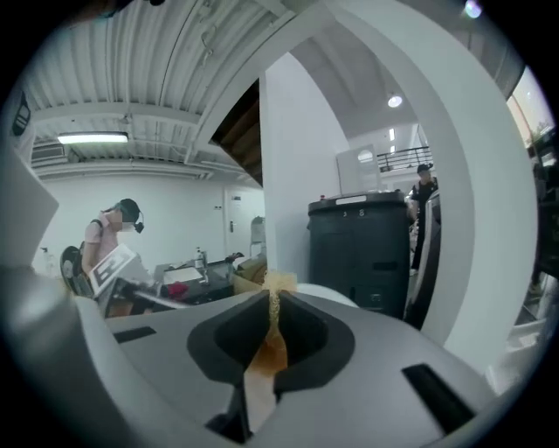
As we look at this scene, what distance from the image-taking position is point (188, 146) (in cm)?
202.6

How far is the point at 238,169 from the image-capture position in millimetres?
3033

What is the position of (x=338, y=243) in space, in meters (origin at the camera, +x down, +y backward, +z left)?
(0.086, -0.606, -0.302)

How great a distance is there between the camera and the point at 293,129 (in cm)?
96.7

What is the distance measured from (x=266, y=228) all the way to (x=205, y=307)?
0.76 metres

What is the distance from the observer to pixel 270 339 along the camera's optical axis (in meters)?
0.10

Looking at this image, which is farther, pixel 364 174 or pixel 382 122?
pixel 382 122

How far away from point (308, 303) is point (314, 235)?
65.0 cm

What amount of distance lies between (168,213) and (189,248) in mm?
994

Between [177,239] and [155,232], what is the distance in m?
0.53

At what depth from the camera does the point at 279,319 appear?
0.330 feet

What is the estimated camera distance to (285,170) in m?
0.85

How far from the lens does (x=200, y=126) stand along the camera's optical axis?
4.559 ft

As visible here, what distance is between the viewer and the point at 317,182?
3.872ft

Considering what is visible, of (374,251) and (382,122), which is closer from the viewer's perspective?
(374,251)

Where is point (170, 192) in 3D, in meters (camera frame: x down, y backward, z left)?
(-0.805, -2.564, 2.497)

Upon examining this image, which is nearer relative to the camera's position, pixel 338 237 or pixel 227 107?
pixel 338 237

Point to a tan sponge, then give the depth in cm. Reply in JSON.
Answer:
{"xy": [279, 281], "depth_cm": 11.5}
